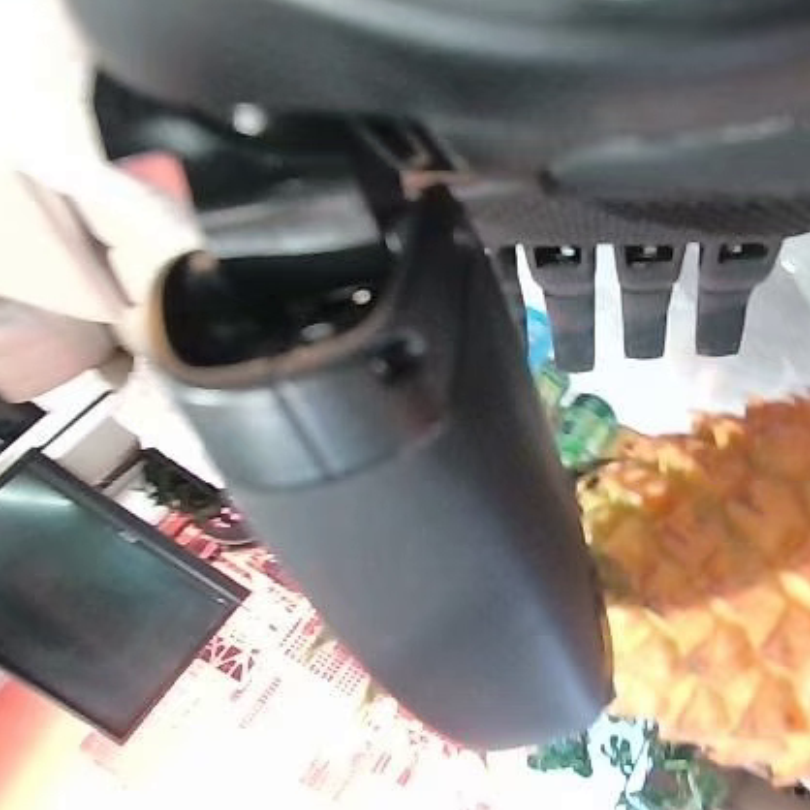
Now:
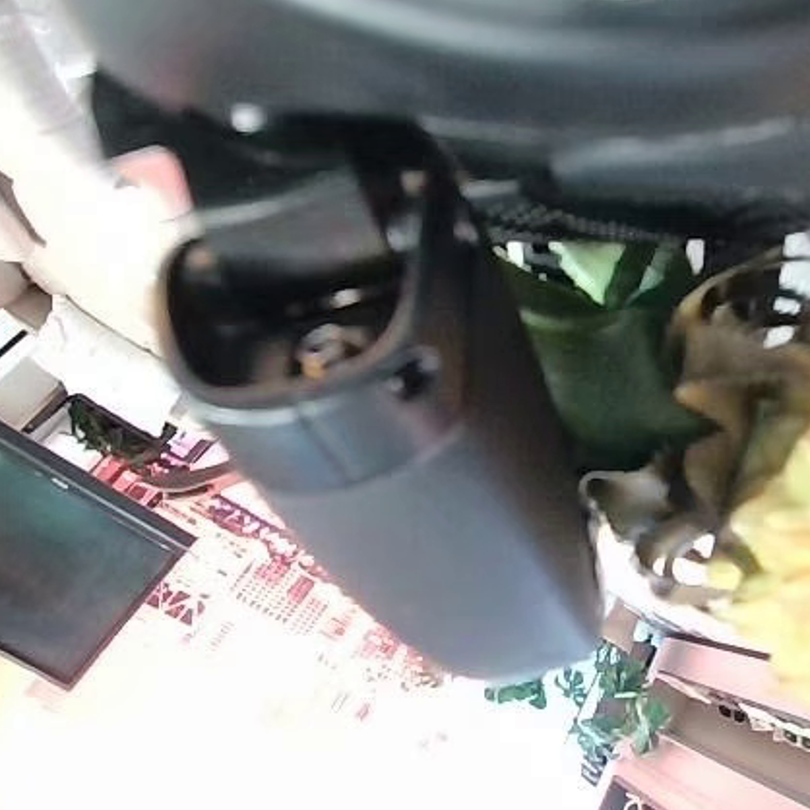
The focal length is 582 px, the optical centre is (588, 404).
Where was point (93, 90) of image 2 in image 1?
on the gripper
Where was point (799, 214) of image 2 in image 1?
on the gripper
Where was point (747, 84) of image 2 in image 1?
on the gripper
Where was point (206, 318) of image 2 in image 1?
on the gripper
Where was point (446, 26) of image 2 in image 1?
on the gripper
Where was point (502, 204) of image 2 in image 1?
on the gripper
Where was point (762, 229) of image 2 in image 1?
on the gripper
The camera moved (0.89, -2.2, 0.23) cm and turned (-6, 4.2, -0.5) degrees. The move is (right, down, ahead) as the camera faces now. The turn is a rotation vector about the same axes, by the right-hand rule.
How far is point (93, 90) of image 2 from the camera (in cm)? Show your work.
Same point in image 1: it moves with the camera, so can't triangulate
Depth by eye ≈ 5.2 cm
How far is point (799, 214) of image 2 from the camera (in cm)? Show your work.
Same point in image 1: it moves with the camera, so can't triangulate
Depth by eye ≈ 7.2 cm
